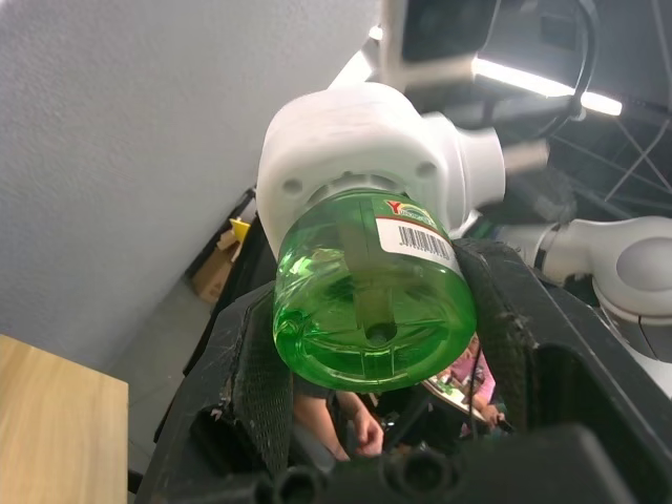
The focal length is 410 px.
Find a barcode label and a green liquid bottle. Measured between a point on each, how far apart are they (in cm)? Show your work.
Barcode label: at (402, 236), depth ~ 8.0 cm
Green liquid bottle: at (376, 312), depth ~ 8.2 cm
Offset across the image ~ 1.6 cm
Depth offset = 8.2 - 8.0 = 0.2 cm
Distance = sqrt(offset across the image**2 + depth offset**2) = sqrt(1.6**2 + 0.2**2) = 1.6 cm
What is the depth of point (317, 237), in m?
0.086
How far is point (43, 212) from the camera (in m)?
0.548
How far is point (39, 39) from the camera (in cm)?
43.1
